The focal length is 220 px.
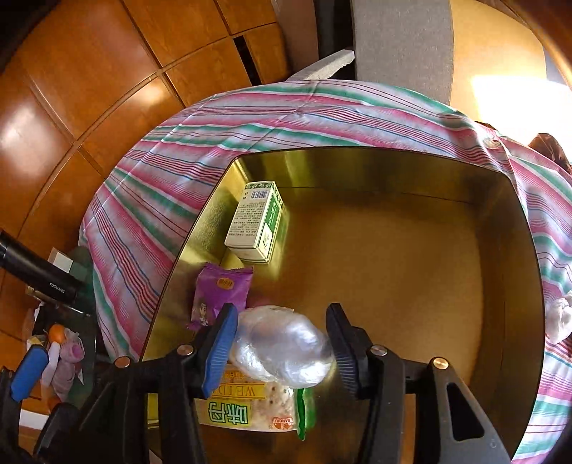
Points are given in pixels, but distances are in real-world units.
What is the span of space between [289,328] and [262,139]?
0.936 ft

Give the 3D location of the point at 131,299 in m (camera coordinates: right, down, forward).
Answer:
(-0.188, 0.064, 0.223)

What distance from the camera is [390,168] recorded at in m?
0.170

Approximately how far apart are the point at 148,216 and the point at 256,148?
19.7 cm

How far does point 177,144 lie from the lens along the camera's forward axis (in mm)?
398

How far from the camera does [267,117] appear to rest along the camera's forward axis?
0.333 metres

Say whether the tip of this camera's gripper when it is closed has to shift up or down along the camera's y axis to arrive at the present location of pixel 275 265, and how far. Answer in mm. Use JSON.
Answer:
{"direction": "up", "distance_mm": 23}

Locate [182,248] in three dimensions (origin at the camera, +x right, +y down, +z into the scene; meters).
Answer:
(-0.079, -0.001, 0.164)

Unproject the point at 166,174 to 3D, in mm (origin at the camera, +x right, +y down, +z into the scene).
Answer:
(-210, -138, 344)

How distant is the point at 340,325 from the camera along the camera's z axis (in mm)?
93

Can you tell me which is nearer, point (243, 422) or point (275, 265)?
point (243, 422)

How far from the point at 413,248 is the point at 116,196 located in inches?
21.58

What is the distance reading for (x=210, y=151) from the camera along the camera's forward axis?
325mm

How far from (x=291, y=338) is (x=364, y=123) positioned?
0.296 meters

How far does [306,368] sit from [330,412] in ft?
0.238

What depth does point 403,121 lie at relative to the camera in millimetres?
241

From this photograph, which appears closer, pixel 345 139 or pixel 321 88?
pixel 345 139

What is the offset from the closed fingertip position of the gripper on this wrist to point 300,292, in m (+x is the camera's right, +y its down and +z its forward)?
(0.015, -0.002, 0.046)

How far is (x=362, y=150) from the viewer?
16.5 cm

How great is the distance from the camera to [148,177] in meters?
0.365

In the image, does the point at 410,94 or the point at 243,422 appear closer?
the point at 243,422

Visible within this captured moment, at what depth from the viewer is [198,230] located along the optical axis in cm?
17.7

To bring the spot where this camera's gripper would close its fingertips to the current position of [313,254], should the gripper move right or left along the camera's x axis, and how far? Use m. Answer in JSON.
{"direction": "right", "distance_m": 0.027}

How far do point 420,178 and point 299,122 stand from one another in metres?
0.209

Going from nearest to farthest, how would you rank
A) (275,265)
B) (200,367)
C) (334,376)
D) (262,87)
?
(200,367), (334,376), (275,265), (262,87)

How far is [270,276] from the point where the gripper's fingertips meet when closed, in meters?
0.063

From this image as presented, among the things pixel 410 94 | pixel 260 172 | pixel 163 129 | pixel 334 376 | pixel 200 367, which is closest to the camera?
pixel 200 367
